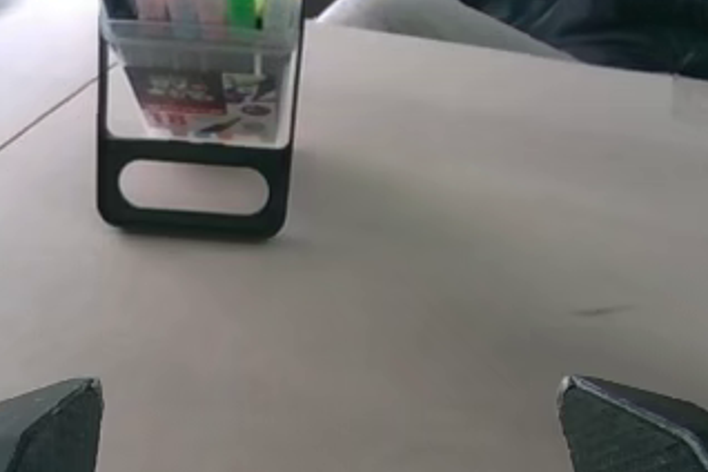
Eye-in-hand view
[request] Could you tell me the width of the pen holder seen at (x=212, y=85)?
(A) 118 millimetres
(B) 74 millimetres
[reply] B
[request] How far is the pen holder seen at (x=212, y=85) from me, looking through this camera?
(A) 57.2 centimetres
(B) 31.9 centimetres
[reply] B
